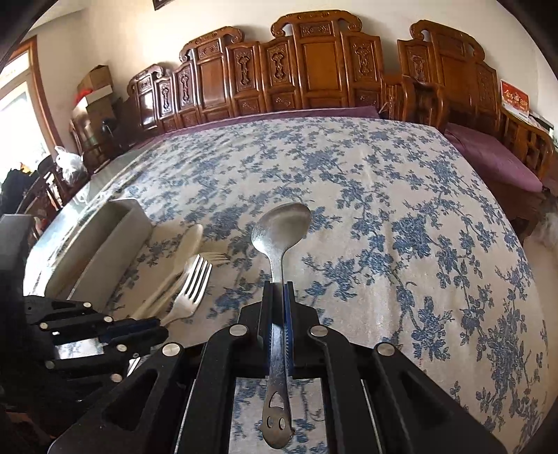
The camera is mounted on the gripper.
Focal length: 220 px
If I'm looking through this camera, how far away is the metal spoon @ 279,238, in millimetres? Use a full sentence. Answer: Relative to the camera, the metal spoon @ 279,238 sits at a depth of 142 millimetres.
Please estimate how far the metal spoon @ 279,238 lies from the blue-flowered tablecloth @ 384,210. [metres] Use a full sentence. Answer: Going straight from the metal spoon @ 279,238 to the blue-flowered tablecloth @ 384,210 covers 0.16 metres.
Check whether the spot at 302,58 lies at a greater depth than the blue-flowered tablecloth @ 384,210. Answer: Yep
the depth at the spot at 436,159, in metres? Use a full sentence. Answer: The z-distance from the camera to the spot at 436,159 is 0.31 metres.
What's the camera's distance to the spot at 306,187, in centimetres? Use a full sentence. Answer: Along the camera's viewing axis, the spot at 306,187 is 30 centimetres out.
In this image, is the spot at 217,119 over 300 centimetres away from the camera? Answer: Nope
